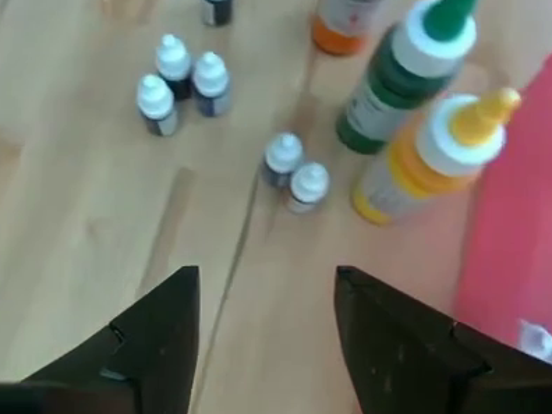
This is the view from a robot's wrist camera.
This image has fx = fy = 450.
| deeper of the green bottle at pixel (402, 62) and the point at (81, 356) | The green bottle at pixel (402, 62) |
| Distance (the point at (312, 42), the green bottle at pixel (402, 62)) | 10.6 cm |
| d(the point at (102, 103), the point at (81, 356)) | 22.2 cm |
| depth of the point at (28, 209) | 23.6 cm |
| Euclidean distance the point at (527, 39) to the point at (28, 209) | 31.4 cm |
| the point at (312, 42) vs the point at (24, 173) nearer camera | The point at (24, 173) |
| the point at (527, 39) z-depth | 29.6 cm |
